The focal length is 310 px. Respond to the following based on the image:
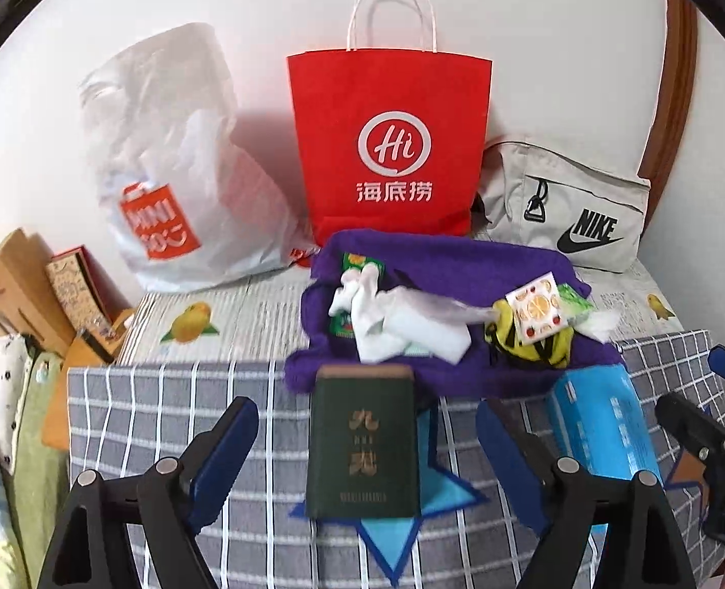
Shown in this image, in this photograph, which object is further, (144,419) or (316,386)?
(144,419)

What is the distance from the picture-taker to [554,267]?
38.5 cm

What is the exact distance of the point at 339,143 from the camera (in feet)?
1.107

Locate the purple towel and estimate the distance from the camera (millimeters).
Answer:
[438, 263], 412 millimeters

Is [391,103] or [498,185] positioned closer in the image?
[391,103]

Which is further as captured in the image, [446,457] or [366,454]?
[446,457]

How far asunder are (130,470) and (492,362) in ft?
1.318

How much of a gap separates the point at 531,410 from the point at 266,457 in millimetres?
263

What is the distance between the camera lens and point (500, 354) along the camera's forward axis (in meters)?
0.304

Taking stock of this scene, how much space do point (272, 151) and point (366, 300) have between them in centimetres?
30.2

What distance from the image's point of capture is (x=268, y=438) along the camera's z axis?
257 millimetres

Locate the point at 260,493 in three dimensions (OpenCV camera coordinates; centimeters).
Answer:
(-9.0, 17.2, 22.3)

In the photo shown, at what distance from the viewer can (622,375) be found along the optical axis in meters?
0.227

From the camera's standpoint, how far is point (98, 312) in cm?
53.0

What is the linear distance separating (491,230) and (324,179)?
264mm

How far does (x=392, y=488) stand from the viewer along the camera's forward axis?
7.05 inches

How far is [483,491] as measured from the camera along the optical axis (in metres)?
0.219

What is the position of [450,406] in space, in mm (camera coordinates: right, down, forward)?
(84, 106, 278)
